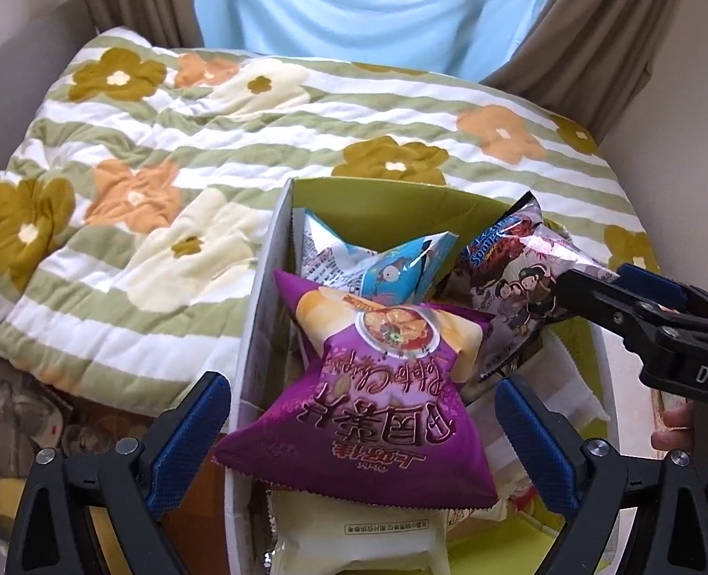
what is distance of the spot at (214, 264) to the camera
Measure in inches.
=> around 18.4 inches
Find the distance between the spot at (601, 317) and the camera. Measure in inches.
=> around 5.2 inches
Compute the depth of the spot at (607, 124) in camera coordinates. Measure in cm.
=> around 86.1 centimetres
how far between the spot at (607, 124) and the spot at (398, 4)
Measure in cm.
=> around 85.4 centimetres
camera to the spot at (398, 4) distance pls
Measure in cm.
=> around 73.0 centimetres
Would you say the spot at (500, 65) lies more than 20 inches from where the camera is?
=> yes
